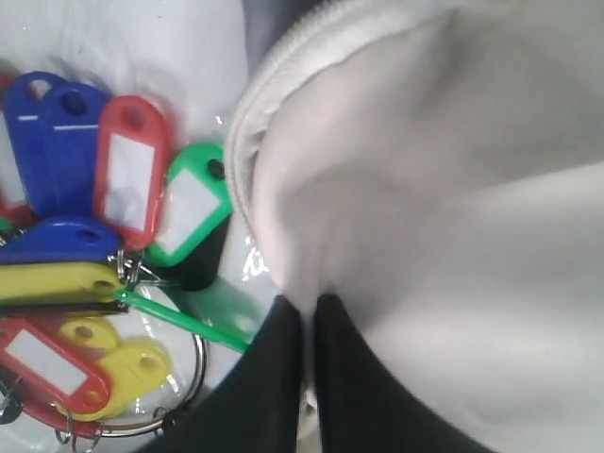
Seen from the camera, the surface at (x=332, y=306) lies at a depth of 10.8 cm.
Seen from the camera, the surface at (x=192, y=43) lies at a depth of 12.5 cm.
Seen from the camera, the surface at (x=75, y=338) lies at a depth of 17.1 cm.
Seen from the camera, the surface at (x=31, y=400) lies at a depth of 18.1 cm.
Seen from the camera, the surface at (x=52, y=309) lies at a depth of 16.1 cm.
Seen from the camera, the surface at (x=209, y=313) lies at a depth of 16.5 cm.
